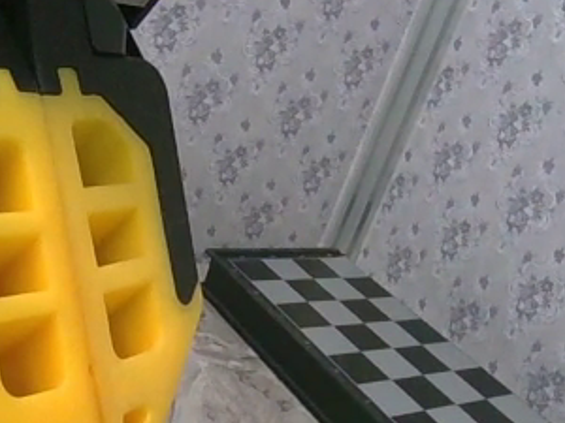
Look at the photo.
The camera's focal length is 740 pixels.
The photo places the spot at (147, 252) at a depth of 4.5in.
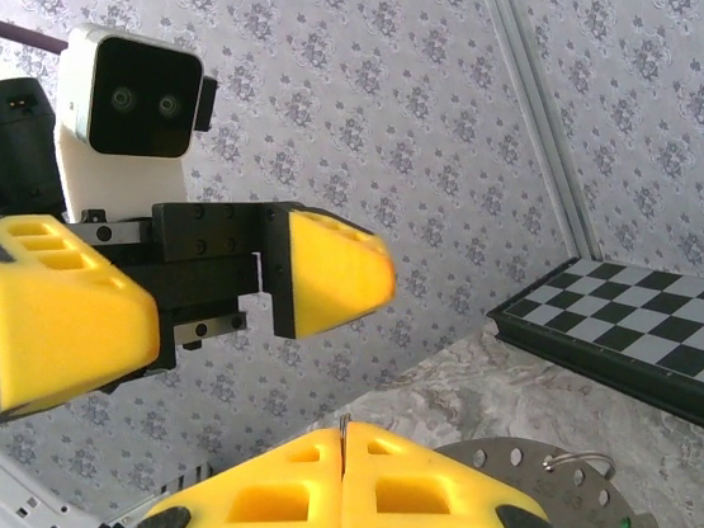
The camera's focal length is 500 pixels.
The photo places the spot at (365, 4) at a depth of 28.2in.
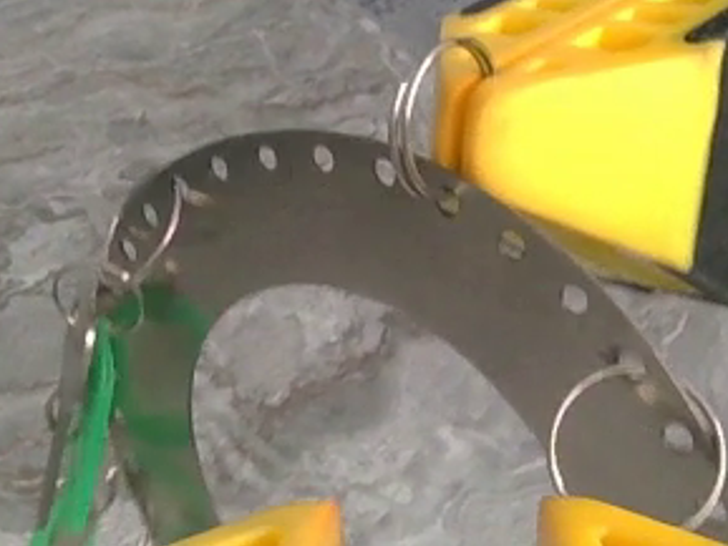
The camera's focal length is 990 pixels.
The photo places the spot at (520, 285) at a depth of 5.3in.
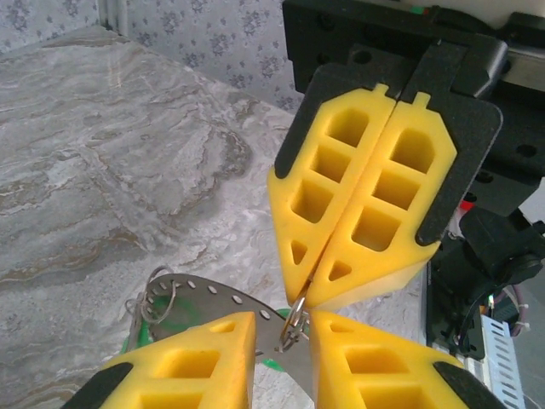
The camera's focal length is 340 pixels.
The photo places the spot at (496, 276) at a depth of 14.7in.
